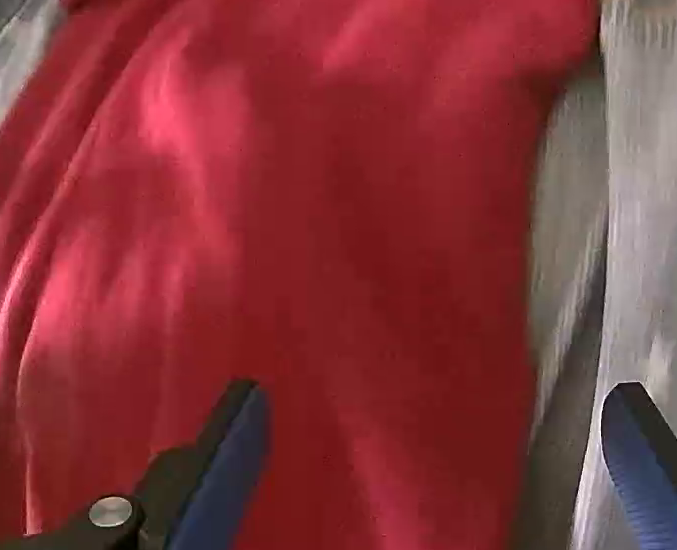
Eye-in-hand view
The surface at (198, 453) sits 92 millimetres from the camera.
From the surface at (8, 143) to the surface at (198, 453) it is 277 millimetres.
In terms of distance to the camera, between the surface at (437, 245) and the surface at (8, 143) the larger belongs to the surface at (8, 143).
